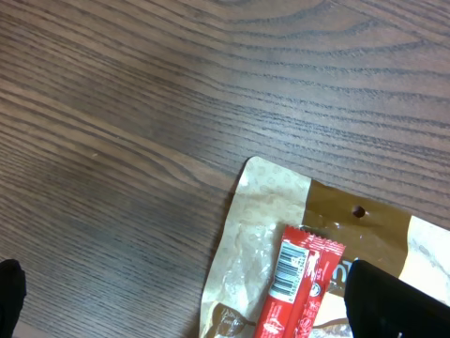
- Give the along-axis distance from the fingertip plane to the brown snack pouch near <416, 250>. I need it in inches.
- 3.1 inches
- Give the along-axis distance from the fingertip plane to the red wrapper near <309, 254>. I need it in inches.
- 2.4 inches
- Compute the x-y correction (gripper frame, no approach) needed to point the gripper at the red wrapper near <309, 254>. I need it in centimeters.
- right 7.3 centimeters, down 4.6 centimeters
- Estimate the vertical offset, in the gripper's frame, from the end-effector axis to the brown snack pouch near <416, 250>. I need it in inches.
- down 2.2 inches
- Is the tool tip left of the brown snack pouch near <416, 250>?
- yes
